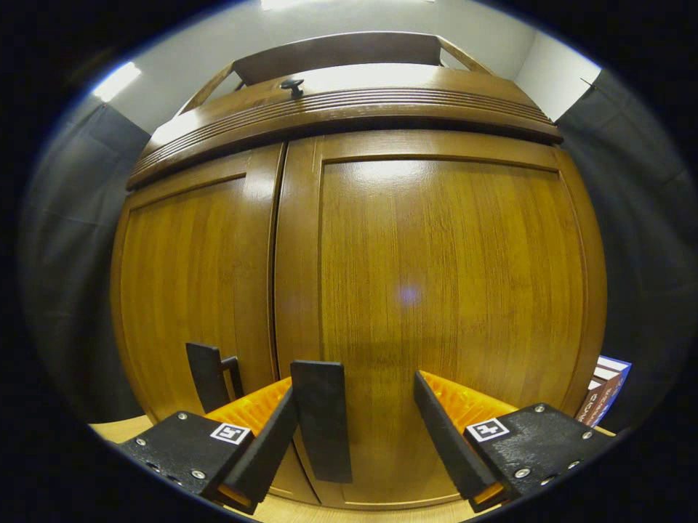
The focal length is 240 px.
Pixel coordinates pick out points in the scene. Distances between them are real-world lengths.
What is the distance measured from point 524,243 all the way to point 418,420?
171mm

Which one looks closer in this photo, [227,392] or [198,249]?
[227,392]

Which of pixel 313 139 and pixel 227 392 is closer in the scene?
pixel 227 392

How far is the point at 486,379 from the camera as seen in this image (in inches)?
4.96

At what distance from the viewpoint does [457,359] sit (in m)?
0.134

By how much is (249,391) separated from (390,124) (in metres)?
0.294

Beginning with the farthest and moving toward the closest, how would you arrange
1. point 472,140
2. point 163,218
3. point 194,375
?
point 163,218
point 472,140
point 194,375

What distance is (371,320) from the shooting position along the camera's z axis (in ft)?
0.488

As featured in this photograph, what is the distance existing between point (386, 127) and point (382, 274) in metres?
0.150

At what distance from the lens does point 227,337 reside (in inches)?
6.52

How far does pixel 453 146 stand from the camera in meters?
0.157

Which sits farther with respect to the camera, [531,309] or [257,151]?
[257,151]

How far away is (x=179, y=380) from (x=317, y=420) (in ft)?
0.570

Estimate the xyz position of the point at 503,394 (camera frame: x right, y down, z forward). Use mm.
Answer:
(119, 115, 120)

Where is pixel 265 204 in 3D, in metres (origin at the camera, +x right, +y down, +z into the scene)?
(-0.069, -0.054, 0.177)

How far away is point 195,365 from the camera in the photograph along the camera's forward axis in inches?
5.02

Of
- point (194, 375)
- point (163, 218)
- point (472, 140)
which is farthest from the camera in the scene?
point (163, 218)

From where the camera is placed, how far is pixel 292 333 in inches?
6.15

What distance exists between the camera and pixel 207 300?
0.173m

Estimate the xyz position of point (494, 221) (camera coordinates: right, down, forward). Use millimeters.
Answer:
(106, -34, 143)

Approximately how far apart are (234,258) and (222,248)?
0.018 meters

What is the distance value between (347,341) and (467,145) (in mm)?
202

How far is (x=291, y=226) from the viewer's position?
0.169 meters
